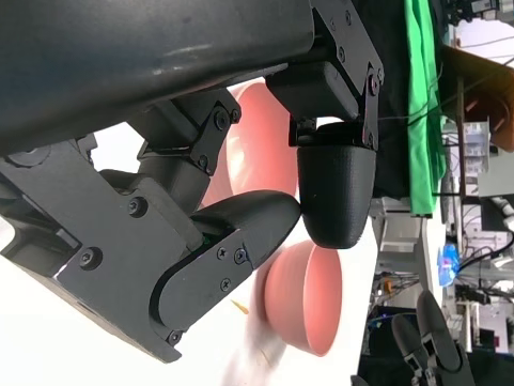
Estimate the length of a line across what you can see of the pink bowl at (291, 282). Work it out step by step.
Real size ≈ 10.8 cm
Edge pixels: (302, 242), (302, 350)
Size in the image = 350 − 242 = 108 px
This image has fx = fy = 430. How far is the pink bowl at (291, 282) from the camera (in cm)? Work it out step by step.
Distance = focal length × real size ÷ size in the image = 430 × 10.8 ÷ 108 = 43.0 cm
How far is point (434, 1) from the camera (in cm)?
120.1
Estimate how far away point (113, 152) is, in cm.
26.2
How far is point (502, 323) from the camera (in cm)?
390.5
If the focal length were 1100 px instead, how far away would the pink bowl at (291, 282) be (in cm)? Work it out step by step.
Distance = focal length × real size ÷ size in the image = 1100 × 10.8 ÷ 108 = 110.0 cm
